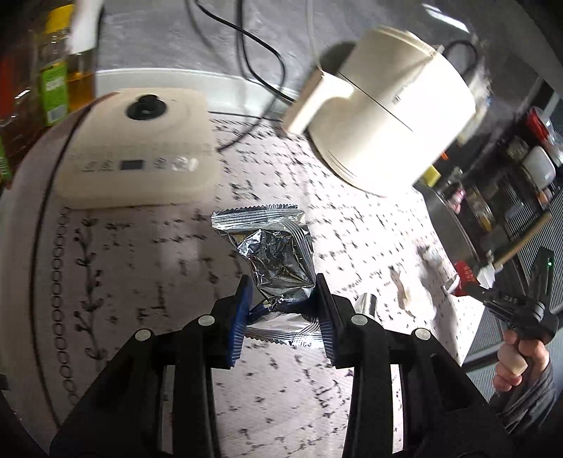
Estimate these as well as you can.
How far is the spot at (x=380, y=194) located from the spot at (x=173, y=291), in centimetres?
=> roughly 32.8 cm
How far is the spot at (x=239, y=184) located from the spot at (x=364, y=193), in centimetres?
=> roughly 20.9 cm
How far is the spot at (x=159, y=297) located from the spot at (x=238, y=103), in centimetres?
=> roughly 34.3 cm
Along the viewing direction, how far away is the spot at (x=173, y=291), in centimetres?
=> roughly 14.3 cm
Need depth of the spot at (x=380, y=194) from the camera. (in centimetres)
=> roughly 33.3 cm
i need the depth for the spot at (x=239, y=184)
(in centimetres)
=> roughly 23.2 cm
